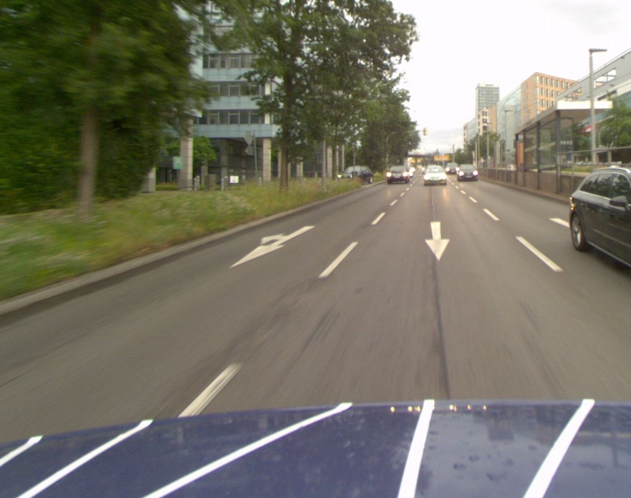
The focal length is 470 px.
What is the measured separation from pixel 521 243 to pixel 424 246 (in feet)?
6.51

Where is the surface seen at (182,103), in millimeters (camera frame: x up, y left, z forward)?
(2947, 2547, 9979)

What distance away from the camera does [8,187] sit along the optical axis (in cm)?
1608

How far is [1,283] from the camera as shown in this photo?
7.37m

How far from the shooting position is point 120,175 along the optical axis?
21.0 m

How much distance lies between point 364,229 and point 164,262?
16.5 ft

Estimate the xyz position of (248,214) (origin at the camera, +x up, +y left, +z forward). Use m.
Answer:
(0.99, 1.66, 13.72)

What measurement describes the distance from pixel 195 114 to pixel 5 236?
3756 millimetres

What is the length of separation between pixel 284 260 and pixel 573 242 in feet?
16.8

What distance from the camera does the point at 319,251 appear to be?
987 centimetres

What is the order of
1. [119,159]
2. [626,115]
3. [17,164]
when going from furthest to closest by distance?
1. [626,115]
2. [119,159]
3. [17,164]

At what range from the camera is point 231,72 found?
57.3 m

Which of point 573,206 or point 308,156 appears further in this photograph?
point 308,156

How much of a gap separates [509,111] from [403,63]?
41.7ft

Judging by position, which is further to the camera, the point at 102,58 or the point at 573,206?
the point at 102,58

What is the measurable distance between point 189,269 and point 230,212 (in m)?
3.94

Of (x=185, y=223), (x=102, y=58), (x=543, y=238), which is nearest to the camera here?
(x=102, y=58)

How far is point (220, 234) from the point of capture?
1200cm

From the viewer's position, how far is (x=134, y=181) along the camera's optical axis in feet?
73.4

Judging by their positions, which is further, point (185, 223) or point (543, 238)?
point (185, 223)

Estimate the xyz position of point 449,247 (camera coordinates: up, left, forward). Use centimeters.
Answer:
(-1, -267, 913)

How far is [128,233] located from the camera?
10.5 m

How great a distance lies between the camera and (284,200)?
61.7 feet
